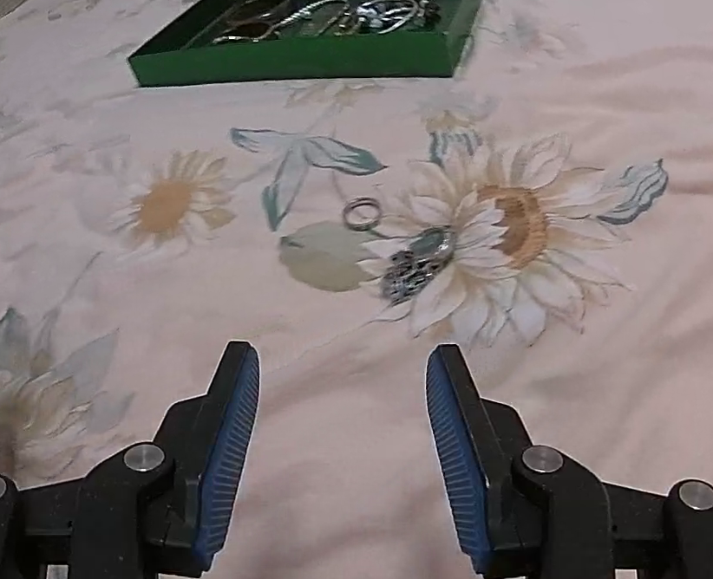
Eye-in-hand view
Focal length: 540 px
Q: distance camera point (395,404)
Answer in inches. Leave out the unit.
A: 8.0
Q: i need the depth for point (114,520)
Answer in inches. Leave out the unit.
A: 2.6
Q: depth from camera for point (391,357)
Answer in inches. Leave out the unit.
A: 8.5
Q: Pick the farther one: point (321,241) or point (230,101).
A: point (230,101)
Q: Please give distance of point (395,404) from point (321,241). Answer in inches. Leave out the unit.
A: 3.9
